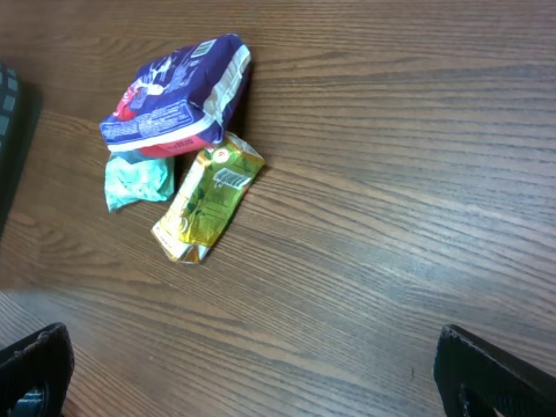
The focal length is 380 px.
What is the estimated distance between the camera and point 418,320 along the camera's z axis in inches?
12.31

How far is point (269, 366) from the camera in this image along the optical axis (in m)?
0.35

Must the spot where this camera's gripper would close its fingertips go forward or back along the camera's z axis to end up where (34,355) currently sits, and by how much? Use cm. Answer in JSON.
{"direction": "back", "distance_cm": 1.9}

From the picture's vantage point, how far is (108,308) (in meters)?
0.45

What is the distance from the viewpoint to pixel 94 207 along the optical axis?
48.4 centimetres

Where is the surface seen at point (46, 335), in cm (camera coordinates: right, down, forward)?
(-5.2, 2.9, 8.1)

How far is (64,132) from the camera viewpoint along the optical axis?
535mm

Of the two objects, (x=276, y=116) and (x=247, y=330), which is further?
(x=276, y=116)

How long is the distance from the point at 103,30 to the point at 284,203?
402 mm

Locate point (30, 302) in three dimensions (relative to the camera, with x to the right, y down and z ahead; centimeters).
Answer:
(-35.1, 13.4, 50.6)

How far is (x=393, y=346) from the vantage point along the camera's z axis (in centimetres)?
31.7

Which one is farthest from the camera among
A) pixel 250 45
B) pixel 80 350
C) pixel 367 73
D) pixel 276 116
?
pixel 80 350

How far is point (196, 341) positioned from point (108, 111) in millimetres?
330

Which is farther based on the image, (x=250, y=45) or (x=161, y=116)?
(x=250, y=45)

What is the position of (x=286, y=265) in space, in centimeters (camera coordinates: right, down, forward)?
(0.8, 5.5, 36.5)

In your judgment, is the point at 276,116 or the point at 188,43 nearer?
the point at 276,116

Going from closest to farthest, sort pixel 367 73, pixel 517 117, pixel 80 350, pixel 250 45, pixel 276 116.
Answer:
pixel 517 117, pixel 367 73, pixel 276 116, pixel 250 45, pixel 80 350

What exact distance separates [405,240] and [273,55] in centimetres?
23.9

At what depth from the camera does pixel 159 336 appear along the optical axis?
1.346 ft

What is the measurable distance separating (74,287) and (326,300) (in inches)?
13.33

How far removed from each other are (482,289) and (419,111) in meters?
0.16

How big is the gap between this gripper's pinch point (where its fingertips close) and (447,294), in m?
0.26

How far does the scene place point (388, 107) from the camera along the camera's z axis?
0.35m

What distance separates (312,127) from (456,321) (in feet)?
0.69

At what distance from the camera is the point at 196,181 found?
1.137 ft

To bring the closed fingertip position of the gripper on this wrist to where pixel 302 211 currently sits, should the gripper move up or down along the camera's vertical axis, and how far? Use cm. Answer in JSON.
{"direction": "up", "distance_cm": 3.2}

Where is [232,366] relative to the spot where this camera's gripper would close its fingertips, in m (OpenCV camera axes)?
(-0.039, 0.123, 0.276)
